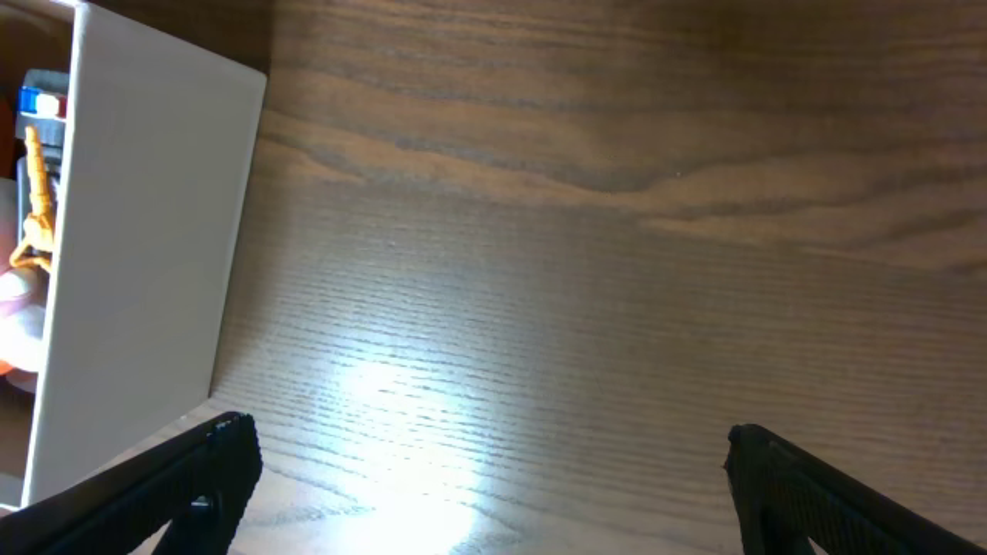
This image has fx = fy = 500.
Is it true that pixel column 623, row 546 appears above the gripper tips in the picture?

no

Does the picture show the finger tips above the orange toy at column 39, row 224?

no

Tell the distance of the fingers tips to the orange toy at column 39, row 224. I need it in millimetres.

221

